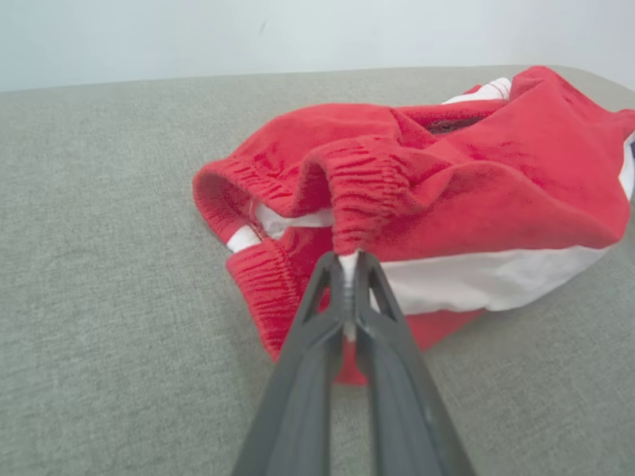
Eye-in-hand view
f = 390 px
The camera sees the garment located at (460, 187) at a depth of 12.5 cm.
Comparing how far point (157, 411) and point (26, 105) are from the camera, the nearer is point (157, 411).
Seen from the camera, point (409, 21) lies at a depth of 63.2 cm.
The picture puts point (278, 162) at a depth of 18.9 cm.
